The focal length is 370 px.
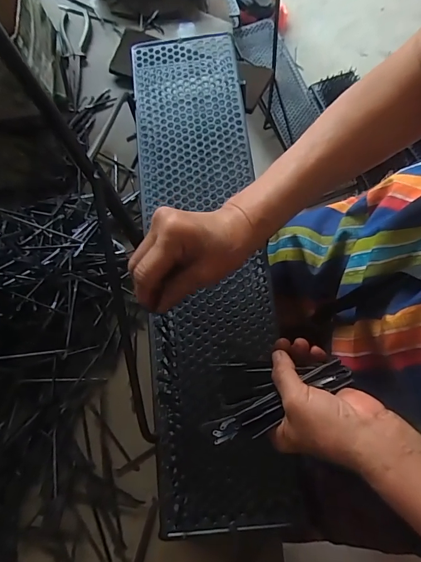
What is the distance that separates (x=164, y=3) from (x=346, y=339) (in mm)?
634

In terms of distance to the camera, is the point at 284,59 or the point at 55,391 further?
the point at 284,59

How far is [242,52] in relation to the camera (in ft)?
3.67

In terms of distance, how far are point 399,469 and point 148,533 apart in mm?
309

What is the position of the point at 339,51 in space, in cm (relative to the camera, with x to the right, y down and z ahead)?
(42.8, -75.9, 125.1)

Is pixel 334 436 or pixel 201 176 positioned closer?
pixel 334 436

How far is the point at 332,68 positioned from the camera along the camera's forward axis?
1231 millimetres

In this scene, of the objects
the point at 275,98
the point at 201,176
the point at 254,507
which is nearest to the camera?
the point at 254,507

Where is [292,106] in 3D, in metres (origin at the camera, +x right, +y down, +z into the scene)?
(0.240, -0.511, 1.104)

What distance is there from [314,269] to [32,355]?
381 millimetres

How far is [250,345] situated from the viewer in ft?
1.31

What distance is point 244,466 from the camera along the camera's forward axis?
1.193 feet

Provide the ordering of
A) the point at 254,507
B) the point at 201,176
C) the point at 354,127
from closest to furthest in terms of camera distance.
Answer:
the point at 354,127
the point at 254,507
the point at 201,176

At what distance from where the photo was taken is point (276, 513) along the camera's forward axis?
354mm

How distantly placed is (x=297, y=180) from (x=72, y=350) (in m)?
0.35

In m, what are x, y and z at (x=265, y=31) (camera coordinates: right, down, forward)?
(0.166, -0.755, 1.147)

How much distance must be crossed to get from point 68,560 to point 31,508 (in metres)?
0.07

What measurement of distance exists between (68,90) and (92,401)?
19.53 inches

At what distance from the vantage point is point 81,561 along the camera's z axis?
1.393 feet

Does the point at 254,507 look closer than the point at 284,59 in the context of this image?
Yes

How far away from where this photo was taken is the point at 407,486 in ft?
0.86

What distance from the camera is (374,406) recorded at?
30.1 cm

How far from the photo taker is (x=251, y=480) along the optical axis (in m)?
0.36
